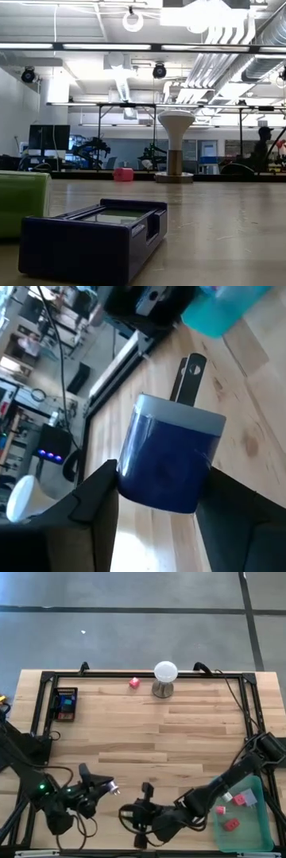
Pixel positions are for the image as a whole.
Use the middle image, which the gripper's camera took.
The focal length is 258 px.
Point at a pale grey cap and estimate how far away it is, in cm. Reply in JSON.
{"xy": [180, 414], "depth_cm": 7.8}
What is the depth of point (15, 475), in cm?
359.3
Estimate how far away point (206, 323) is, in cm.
42.4
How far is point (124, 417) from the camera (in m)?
0.660
